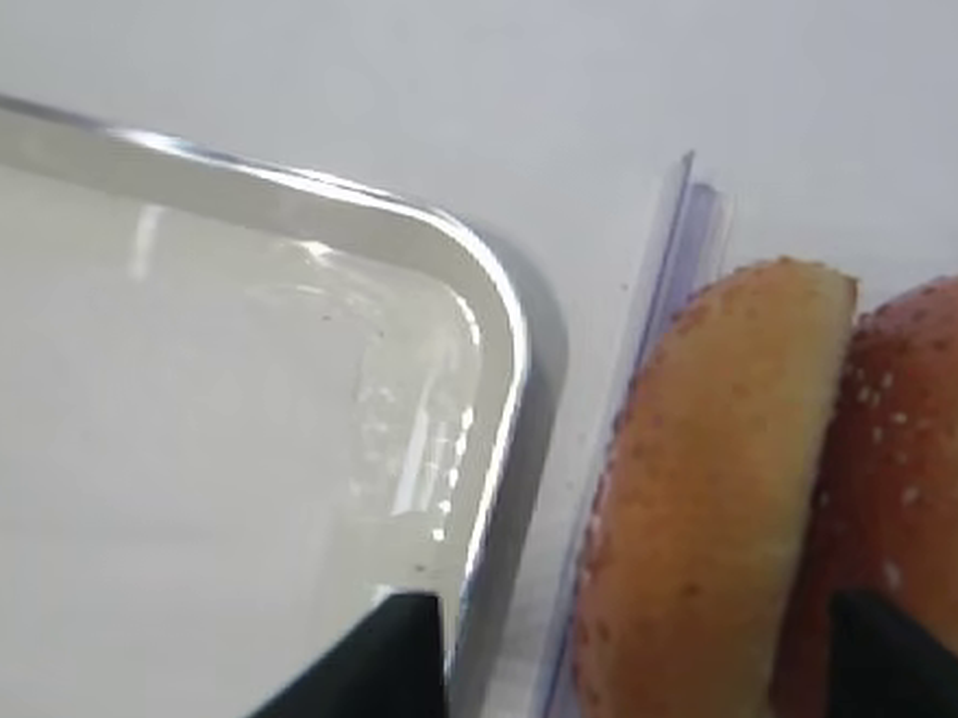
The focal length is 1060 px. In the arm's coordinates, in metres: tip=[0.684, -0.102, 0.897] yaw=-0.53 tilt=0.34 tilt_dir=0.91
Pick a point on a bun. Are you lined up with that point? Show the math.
Bun: at (693, 540)
Where the gripper would land: (633, 649)
Gap right in the picture ≈ 0.006 m
Gap up in the picture ≈ 0.013 m
Picture right, in the arm's axes = (cos(yaw), sin(yaw)) = (cos(-0.53), sin(-0.53)) = (0.863, -0.506)
Picture up, in the arm's axes = (-sin(yaw), cos(yaw)) = (0.506, 0.863)
Move = gap right × picture right + gap up × picture up = 0.006 × (0.863, -0.506) + 0.013 × (0.506, 0.863) = (0.012, 0.008) m
Goal = tip + move = (0.684, -0.102) + (0.012, 0.008) = (0.696, -0.094) m
Distance to move = √(0.012² + 0.008²) = 0.014 m
Lined up (within 0.02 m)? 0.014 < 0.02, so yes
